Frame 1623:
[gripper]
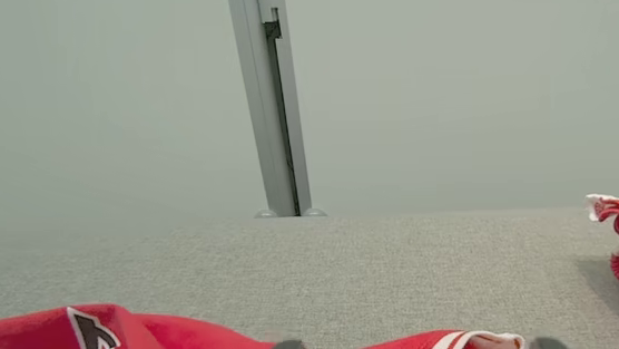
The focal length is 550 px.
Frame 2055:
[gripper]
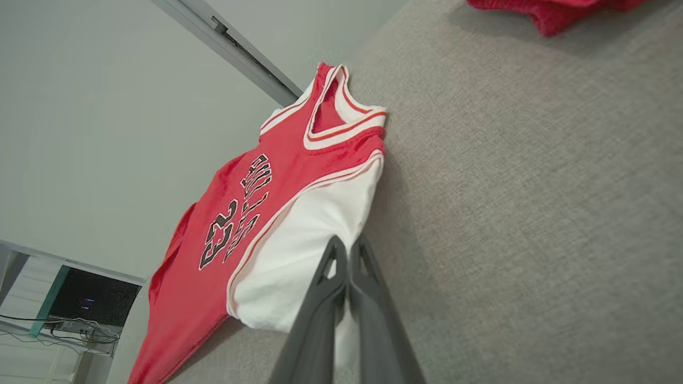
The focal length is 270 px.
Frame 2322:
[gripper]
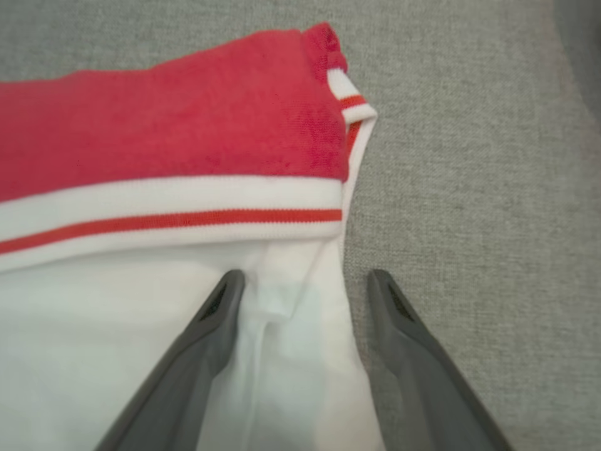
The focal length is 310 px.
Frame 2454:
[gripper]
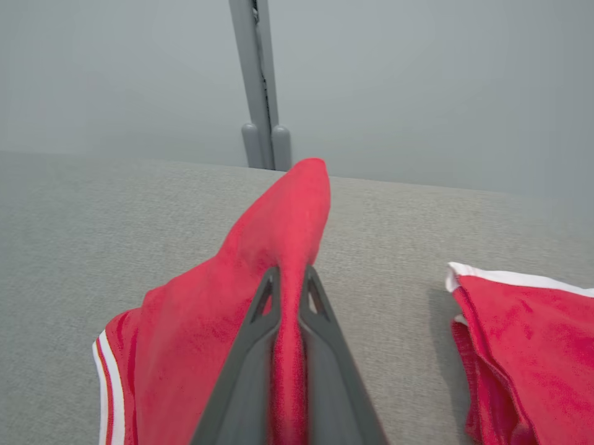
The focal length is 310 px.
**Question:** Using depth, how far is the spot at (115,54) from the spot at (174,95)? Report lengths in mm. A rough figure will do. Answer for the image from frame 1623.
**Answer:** 84mm

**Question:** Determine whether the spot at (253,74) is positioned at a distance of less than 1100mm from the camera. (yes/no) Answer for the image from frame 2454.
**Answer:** Yes

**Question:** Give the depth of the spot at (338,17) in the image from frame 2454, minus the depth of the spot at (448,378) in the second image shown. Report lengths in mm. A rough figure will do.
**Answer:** 407mm

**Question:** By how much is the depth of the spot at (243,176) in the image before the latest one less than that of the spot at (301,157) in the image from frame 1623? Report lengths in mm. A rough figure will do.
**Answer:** 740mm

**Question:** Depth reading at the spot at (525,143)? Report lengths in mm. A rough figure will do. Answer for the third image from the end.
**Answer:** 158mm

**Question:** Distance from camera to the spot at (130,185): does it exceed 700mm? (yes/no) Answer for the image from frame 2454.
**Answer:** No

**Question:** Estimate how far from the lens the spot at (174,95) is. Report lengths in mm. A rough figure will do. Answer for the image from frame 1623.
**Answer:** 823mm

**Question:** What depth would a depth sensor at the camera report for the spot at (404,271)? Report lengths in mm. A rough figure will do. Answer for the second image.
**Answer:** 164mm

